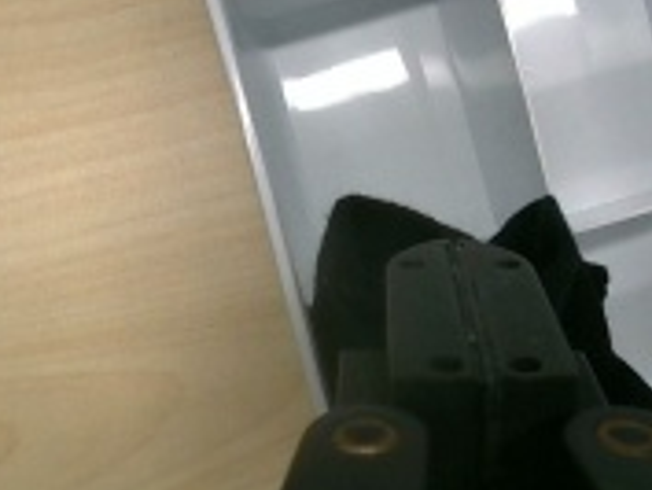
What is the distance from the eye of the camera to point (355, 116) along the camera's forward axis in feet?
0.756

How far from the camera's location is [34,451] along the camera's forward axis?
0.753 ft

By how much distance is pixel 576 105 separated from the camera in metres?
0.233

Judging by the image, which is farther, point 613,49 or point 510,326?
point 613,49

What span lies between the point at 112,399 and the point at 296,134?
9.2 centimetres

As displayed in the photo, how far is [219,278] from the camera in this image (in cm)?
23.1

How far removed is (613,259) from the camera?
23.3cm

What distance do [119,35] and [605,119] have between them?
0.142m

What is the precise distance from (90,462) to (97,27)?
123 millimetres

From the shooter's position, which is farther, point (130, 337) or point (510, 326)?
point (130, 337)

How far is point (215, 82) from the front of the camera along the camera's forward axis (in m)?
0.231

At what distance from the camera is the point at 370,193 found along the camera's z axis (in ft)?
0.759

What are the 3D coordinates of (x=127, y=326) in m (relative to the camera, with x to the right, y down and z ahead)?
(-0.056, 0.023, 0.230)

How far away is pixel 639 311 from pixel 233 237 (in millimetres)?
122

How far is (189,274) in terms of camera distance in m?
0.231

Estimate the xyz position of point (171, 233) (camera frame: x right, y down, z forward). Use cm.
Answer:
(-4.3, -0.3, 23.0)
